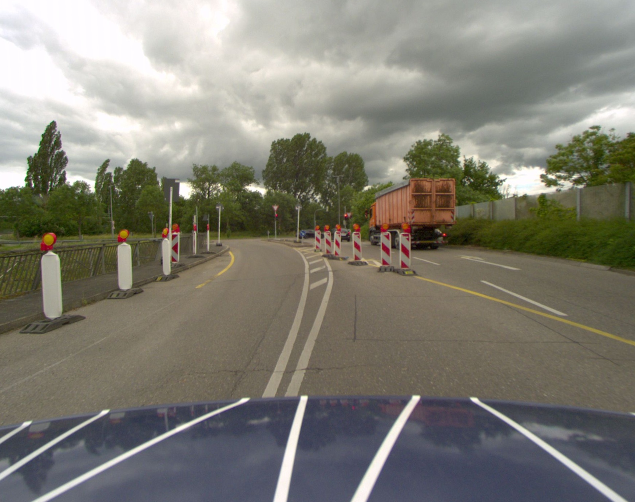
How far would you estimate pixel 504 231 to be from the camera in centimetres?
1564

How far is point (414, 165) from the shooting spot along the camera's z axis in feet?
153

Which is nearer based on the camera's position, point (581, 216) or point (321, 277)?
point (321, 277)

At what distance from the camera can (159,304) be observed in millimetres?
7310

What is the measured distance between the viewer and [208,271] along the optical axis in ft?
41.0

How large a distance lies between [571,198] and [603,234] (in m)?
3.96

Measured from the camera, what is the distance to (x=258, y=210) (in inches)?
2743

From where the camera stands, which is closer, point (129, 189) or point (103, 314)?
point (103, 314)

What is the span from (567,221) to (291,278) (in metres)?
11.6

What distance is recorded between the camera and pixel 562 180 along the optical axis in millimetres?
14475

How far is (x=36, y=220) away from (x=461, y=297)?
78.6 m

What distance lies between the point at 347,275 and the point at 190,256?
30.0 ft

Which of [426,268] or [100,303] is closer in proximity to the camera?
[100,303]

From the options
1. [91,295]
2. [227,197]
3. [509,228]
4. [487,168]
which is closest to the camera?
[91,295]

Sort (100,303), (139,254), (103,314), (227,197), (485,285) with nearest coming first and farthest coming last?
(103,314), (100,303), (485,285), (139,254), (227,197)

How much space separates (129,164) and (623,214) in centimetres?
8442

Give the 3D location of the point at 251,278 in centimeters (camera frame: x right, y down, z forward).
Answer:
(-212, 84, 1046)

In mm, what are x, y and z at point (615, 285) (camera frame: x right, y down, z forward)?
(7418, 845, 8689)

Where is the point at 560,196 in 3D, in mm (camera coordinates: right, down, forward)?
(10207, -2357, 14358)

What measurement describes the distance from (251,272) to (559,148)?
46.5 ft

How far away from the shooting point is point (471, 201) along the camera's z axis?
42.7 metres

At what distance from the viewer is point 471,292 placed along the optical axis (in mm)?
8366

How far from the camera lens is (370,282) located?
9965 millimetres
